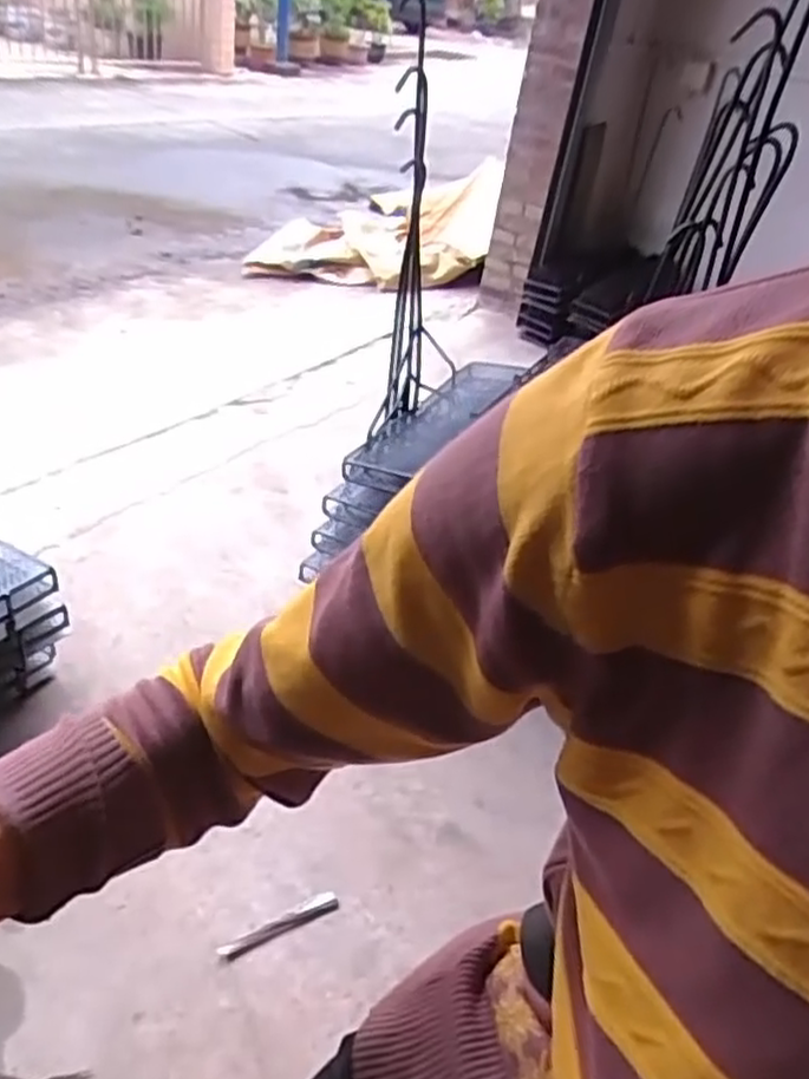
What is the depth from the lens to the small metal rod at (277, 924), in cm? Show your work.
Opposite edges: (217, 956), (337, 897)
Physical size across the view ≈ 17.8 cm
Size in pixels = √((337 - 217)² + (956 - 897)²) = 134 px
Focal length ≈ 820 px
Depth = focal length · physical size / size in pixels = 820 · 17.8 / 134 = 108.9 cm
